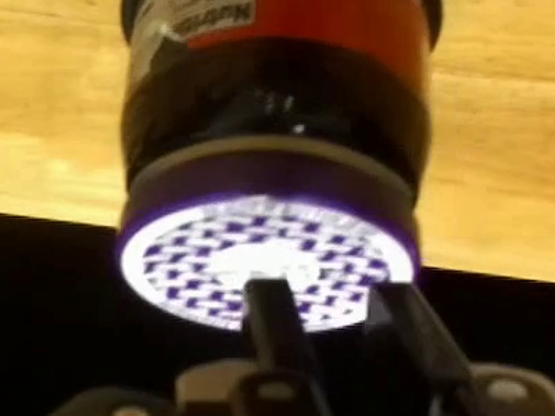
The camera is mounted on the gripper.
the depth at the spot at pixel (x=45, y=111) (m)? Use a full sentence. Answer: Looking through the camera, the spot at pixel (x=45, y=111) is about 0.393 m away.
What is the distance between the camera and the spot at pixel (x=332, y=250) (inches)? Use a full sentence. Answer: The distance between the lens and the spot at pixel (x=332, y=250) is 8.1 in.
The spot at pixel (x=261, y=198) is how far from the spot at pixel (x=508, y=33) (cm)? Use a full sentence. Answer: Taking depth into account, the spot at pixel (x=508, y=33) and the spot at pixel (x=261, y=198) are 19.2 cm apart.
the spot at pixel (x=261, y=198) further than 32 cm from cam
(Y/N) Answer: N
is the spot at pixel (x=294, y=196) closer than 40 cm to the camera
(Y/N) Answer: Y
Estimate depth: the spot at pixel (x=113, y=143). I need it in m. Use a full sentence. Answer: The depth of the spot at pixel (x=113, y=143) is 0.410 m.
